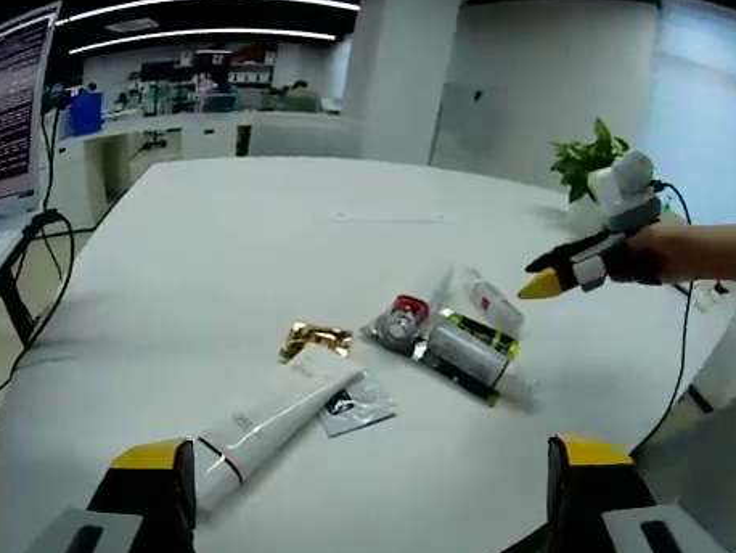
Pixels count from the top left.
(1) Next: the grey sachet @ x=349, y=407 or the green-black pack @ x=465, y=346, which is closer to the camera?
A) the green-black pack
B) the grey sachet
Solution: B
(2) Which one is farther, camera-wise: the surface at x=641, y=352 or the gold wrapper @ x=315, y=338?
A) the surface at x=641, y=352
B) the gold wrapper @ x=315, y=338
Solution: A
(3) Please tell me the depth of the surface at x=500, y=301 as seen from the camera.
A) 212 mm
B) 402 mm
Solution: B
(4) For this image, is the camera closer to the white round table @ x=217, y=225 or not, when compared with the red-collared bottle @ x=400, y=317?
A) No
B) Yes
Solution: A
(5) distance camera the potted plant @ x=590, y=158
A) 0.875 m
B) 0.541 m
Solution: A
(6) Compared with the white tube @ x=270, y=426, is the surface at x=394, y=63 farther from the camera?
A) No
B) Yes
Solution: B
